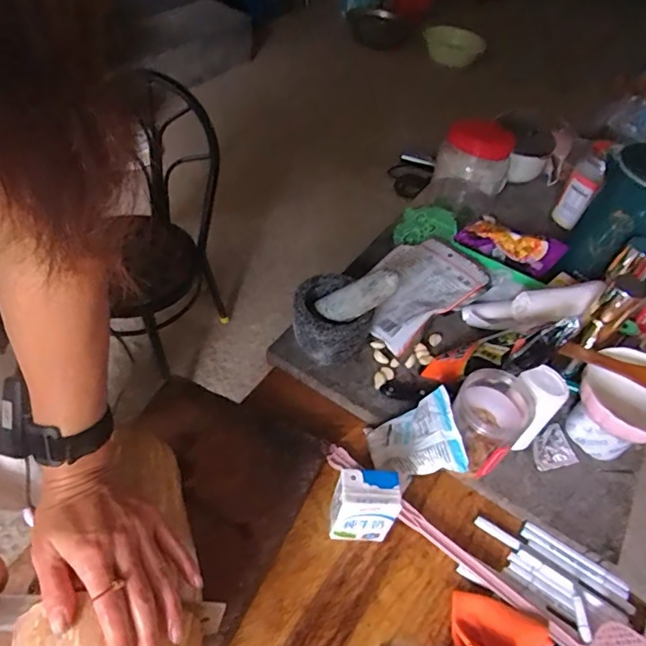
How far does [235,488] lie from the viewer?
2.045 ft

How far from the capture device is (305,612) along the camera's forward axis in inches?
22.67

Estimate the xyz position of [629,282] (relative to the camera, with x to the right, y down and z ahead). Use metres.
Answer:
(0.398, -0.053, 0.667)

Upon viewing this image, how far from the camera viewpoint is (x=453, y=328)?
0.842 metres

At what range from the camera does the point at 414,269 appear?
0.845 meters

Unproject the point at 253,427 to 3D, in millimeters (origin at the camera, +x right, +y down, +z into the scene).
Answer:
(-91, 137, 685)

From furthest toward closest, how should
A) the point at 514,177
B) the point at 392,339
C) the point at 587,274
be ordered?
the point at 514,177 > the point at 587,274 > the point at 392,339

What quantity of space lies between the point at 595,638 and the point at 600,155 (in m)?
0.728

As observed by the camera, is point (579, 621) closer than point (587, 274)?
Yes

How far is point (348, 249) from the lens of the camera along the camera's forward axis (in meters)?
2.065

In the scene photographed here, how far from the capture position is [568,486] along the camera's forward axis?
26.81 inches

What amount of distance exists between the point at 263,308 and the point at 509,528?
1066mm

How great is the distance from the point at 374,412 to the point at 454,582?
0.229 metres

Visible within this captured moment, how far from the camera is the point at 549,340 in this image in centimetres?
70.3

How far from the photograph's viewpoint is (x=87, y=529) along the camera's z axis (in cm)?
40.5

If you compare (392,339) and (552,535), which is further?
(392,339)

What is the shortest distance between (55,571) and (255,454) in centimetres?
29.0

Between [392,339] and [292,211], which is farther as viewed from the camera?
[292,211]

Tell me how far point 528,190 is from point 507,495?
699mm

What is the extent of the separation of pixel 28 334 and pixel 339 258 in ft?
5.683

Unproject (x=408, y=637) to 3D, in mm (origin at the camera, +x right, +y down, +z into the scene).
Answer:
(93, 341, 565)

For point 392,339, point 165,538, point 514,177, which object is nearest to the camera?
point 165,538

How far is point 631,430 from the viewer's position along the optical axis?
0.618 m
